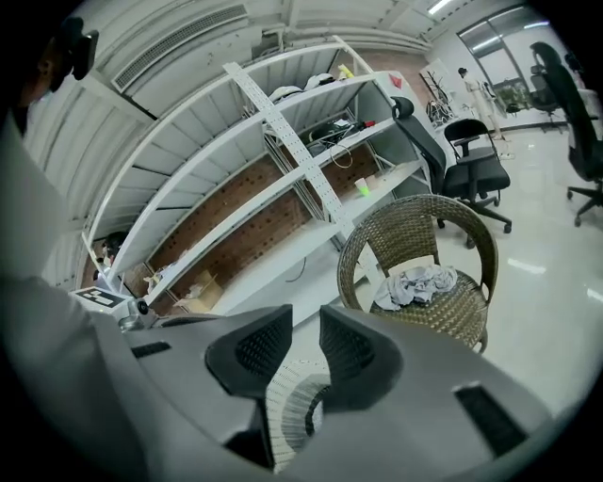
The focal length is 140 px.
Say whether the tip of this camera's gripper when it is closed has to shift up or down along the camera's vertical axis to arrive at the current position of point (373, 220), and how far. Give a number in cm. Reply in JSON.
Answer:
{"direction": "up", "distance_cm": 12.7}

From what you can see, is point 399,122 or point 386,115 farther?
point 386,115

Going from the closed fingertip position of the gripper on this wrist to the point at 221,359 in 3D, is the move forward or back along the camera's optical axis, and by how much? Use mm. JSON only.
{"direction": "back", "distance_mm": 60}

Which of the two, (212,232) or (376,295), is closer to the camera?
(376,295)

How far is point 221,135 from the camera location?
1.113 m

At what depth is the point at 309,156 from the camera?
0.796 m

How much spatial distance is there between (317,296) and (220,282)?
1.148 meters

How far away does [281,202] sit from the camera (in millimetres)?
1454

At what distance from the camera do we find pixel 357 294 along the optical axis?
1.104m

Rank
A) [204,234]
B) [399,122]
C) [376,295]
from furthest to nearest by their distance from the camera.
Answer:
[204,234] > [399,122] > [376,295]

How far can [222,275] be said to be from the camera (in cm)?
146.7

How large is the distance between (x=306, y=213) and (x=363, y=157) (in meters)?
0.978

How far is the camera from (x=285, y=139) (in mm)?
739

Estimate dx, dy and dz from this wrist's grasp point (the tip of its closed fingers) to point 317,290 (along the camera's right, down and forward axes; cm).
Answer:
(9.3, 39.5, 106.5)

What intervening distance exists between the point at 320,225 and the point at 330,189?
1.057ft

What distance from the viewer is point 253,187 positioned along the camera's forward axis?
1.362 meters

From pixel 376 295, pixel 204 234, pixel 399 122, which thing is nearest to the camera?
pixel 376 295

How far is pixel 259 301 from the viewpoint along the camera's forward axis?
1.553 m

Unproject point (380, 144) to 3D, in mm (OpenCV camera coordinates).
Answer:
(820, -1051, 1326)

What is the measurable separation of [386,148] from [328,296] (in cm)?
161.7

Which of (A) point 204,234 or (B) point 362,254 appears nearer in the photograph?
(B) point 362,254

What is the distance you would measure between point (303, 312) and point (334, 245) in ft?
2.663

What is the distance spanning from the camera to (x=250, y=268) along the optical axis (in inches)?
51.72

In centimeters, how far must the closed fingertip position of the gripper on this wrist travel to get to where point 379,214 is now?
57.3

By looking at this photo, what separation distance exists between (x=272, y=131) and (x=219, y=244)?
1211 millimetres

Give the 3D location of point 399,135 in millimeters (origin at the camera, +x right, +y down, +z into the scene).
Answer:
(901, -1000, 1056)

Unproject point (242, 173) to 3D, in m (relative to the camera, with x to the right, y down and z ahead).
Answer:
(-0.655, -0.657, 1.308)
